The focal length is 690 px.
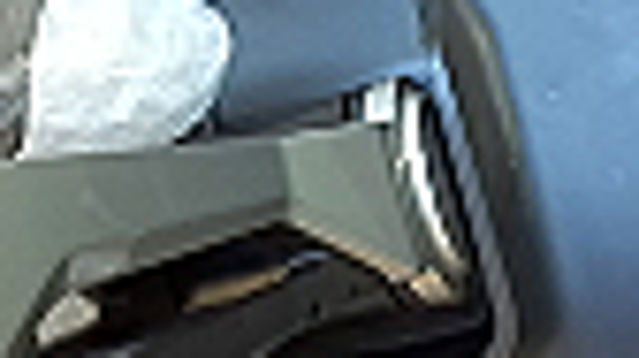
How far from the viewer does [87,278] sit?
6.35 inches

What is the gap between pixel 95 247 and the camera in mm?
162

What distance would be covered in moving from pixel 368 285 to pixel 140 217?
0.464ft

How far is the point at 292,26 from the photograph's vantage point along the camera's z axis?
483 mm

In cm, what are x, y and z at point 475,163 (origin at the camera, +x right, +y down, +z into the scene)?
(8.3, -0.8, 36.0)

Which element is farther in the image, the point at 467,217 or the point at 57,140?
the point at 467,217

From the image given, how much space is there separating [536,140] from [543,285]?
7.7cm

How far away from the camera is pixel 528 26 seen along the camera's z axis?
0.373 m

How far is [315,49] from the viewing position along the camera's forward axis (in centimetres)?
46.7

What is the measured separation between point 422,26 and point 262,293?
0.199m

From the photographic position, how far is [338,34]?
1.502ft

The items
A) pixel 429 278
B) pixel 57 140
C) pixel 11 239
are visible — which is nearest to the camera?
pixel 11 239

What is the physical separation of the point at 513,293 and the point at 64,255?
26.4 cm

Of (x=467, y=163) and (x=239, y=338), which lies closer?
(x=239, y=338)

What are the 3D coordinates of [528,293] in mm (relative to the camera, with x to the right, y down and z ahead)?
(110, 60, 361)

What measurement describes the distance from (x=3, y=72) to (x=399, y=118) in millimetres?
170

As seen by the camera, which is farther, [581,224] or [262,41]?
[262,41]

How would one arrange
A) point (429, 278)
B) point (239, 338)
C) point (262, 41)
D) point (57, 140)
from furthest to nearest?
point (262, 41) > point (429, 278) > point (57, 140) > point (239, 338)

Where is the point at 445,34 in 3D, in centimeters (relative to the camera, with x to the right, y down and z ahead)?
(7.0, -8.1, 37.6)

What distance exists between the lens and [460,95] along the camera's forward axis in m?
0.368

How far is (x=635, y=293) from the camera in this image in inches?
13.53

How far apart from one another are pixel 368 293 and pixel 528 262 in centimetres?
10.8

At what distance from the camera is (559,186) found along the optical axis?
0.359 metres
